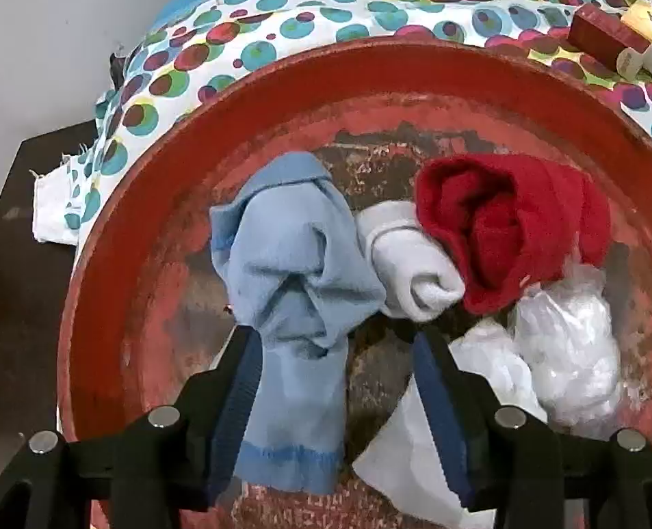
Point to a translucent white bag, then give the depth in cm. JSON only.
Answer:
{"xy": [570, 354], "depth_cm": 14.0}

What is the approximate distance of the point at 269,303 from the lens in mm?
136

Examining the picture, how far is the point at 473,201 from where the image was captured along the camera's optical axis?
5.75 inches

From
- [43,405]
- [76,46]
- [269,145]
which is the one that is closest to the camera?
[269,145]

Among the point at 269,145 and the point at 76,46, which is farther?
the point at 76,46

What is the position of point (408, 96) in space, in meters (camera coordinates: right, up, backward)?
(0.051, 0.105, -0.244)

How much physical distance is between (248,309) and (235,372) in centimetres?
4.1

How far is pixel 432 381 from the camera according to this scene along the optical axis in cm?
10.1

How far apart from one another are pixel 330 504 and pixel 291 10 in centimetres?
30.9

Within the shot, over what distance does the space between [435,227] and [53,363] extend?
413 mm

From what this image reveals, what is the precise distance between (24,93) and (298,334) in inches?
22.88

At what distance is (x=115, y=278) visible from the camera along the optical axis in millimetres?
203

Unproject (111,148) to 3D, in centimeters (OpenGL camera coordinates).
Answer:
(-14.9, 7.7, -25.4)

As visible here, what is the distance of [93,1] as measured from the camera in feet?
1.120

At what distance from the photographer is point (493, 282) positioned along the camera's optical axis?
0.457 ft

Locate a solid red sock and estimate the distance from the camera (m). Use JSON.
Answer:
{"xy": [508, 224], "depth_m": 0.135}

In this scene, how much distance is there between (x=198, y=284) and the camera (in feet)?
0.705

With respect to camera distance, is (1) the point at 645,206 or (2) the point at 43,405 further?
(2) the point at 43,405

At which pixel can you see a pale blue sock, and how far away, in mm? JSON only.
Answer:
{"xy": [296, 292], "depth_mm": 137}

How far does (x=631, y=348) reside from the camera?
0.542 feet

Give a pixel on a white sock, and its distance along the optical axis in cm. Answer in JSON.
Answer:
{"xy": [412, 265], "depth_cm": 14.4}
